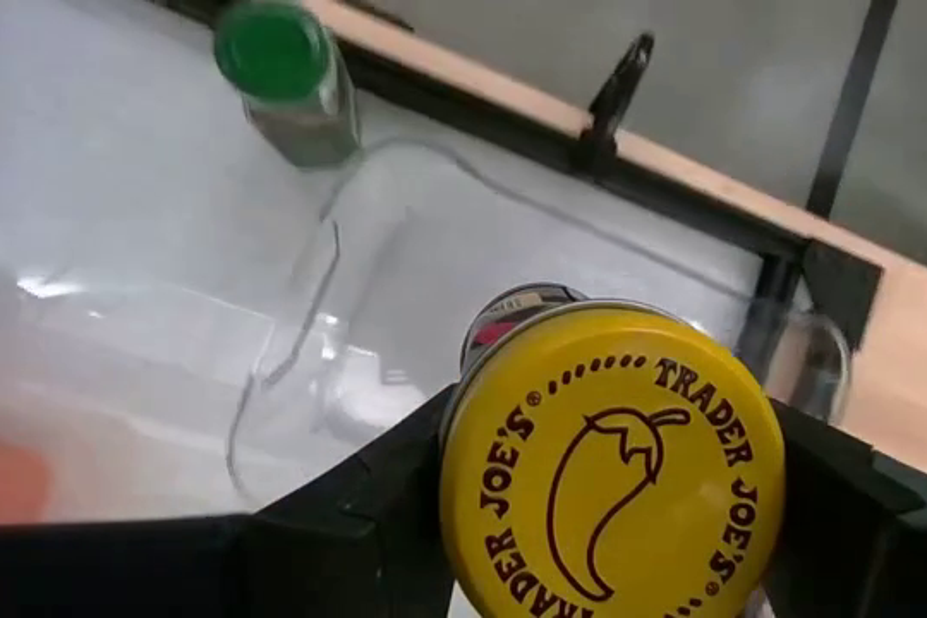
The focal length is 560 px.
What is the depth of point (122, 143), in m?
0.314
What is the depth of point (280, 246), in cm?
32.8
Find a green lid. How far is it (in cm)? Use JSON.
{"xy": [273, 45], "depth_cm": 22.6}
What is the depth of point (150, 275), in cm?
31.5
